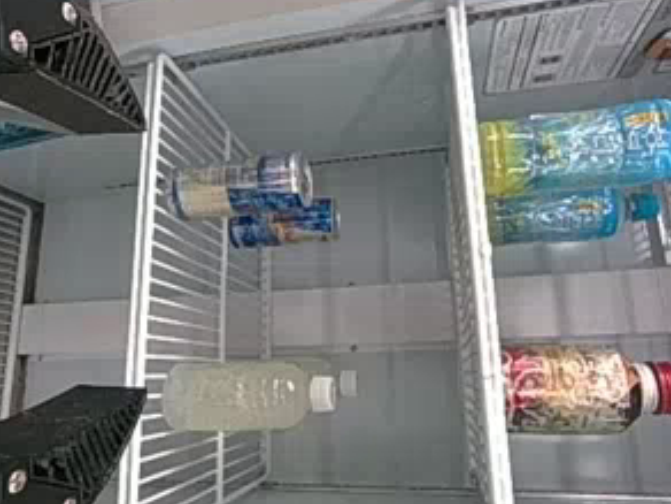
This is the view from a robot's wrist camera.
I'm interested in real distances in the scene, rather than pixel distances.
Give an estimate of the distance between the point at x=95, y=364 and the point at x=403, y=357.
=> My estimate is 20.0 inches.
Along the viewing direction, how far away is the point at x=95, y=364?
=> Maybe 32.0 inches.
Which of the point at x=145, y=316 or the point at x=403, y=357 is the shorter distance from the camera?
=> The point at x=145, y=316 is nearer.
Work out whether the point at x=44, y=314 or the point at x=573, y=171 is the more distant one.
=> It would be the point at x=44, y=314.
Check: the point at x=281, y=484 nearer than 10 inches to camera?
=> no
